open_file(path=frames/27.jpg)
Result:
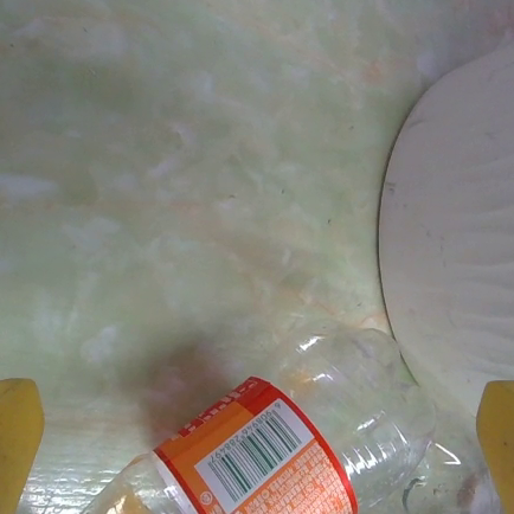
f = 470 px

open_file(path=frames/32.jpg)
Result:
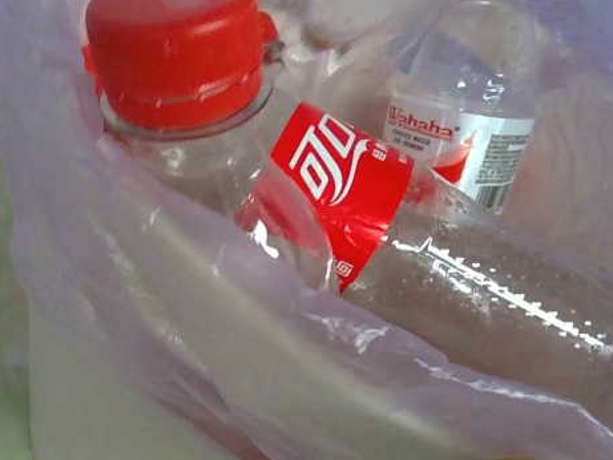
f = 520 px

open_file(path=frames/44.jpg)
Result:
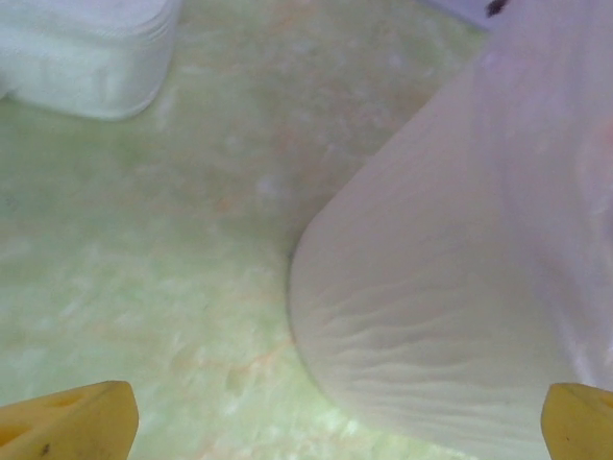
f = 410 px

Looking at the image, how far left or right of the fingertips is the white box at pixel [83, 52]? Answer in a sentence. Measured sideways from the fingers, the position of the white box at pixel [83, 52] is 14.6 cm to the left.
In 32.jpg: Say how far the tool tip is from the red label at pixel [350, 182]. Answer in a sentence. Measured from the fingertips, the red label at pixel [350, 182] is 10.6 cm away.
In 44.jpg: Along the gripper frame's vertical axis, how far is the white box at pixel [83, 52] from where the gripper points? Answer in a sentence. In the tool frame, the up-or-down offset from the tool line to the white box at pixel [83, 52] is 5.8 cm up.
